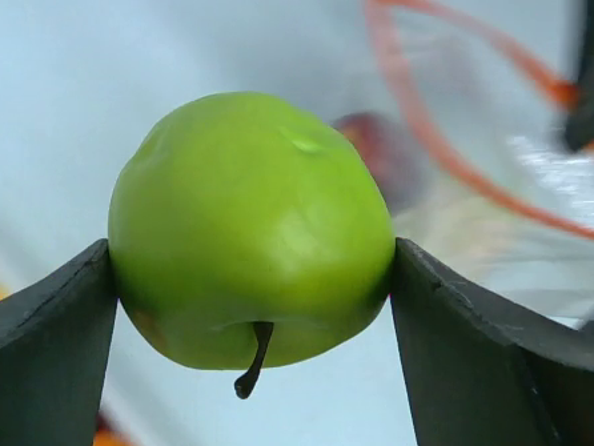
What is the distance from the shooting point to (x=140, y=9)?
47.7 cm

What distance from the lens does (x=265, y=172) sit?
0.369 ft

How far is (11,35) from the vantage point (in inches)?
18.17

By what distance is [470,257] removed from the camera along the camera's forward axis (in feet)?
1.573

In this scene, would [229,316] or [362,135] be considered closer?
[229,316]

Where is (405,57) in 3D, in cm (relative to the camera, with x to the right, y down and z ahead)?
(10.4, -15.9, 50.0)

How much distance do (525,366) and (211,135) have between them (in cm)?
7.8

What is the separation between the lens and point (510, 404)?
7.9cm

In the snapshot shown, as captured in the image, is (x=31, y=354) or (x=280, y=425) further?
(x=280, y=425)

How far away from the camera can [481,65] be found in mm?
507

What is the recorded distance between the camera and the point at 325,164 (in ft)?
0.397

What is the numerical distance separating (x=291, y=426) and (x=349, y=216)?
376 millimetres

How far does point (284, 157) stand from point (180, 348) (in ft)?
0.177

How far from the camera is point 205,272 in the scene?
0.111m

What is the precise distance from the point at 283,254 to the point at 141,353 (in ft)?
1.226

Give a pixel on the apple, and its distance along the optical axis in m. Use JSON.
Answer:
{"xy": [251, 229], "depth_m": 0.109}

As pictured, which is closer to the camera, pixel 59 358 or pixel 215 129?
pixel 59 358

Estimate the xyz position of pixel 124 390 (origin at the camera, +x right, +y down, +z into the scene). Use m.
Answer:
(-0.146, 0.142, 0.440)
